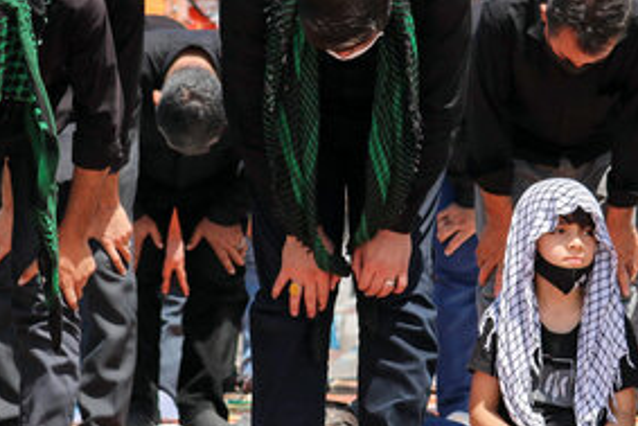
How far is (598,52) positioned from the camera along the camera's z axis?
663 cm

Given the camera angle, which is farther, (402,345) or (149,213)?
(149,213)

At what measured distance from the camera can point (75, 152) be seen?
19.6 ft

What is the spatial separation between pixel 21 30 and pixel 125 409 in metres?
2.07

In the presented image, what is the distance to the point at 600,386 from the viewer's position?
19.9 feet

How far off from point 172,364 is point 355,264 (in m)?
2.57

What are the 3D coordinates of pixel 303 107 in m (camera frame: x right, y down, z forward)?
(-0.04, -0.29, 5.71)

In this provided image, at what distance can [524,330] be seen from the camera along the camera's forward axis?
609cm

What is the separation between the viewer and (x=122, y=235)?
253 inches

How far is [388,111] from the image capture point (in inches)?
226

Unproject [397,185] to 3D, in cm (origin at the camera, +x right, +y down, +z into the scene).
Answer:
(22, -8, 580)

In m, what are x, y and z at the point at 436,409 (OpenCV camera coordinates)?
(0.50, 0.83, 8.86)

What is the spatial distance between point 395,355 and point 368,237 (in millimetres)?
364

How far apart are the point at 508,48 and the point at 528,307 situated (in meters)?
1.29

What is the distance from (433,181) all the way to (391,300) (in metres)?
0.37

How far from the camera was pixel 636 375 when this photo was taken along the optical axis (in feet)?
19.9

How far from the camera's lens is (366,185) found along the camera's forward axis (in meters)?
5.91

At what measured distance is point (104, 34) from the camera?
230 inches

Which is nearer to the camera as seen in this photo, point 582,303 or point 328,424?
point 582,303

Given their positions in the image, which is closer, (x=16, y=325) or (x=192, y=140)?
(x=16, y=325)

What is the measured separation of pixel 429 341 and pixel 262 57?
99 cm
